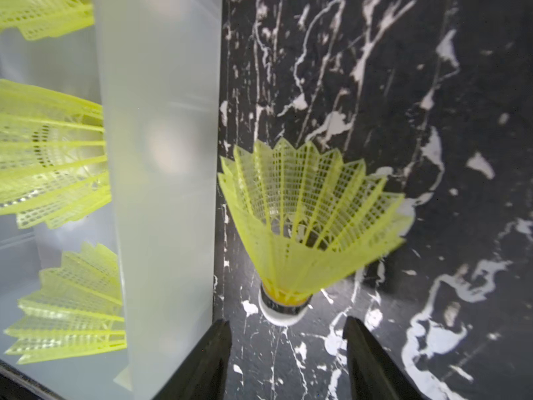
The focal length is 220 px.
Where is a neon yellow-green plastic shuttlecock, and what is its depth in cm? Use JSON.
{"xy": [72, 324], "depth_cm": 11.1}
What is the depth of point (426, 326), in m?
0.11
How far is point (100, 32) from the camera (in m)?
0.06
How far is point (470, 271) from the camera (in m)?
0.10
